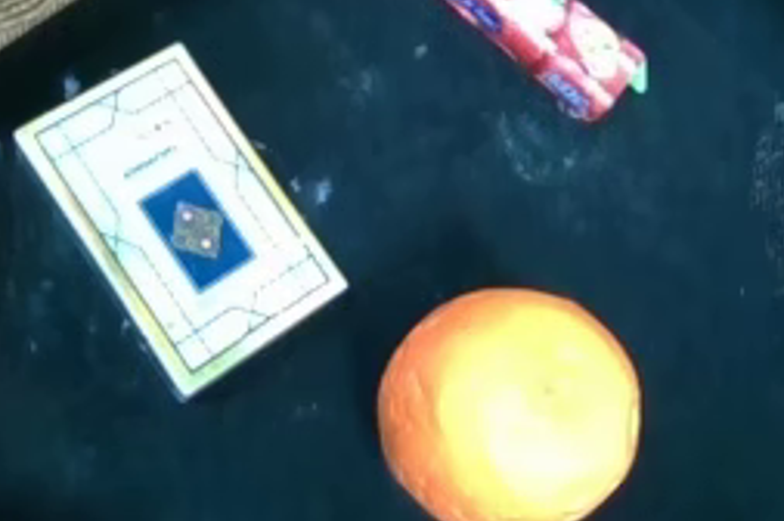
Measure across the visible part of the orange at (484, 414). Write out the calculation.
Physical size ≈ 7.1 cm
Opposite edges: (379, 414), (639, 414)
Size in pixels = 639 - 379 = 260 px
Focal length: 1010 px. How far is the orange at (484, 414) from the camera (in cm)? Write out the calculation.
Distance from the camera = focal length * physical size / size in pixels = 1010 * 7.1 / 260 = 27.6 cm
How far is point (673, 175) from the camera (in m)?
0.365
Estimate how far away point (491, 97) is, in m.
0.357
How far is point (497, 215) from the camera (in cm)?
34.4
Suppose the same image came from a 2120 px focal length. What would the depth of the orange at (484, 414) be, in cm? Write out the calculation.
Distance from the camera = focal length * physical size / size in pixels = 2120 * 7.1 / 260 = 57.9 cm
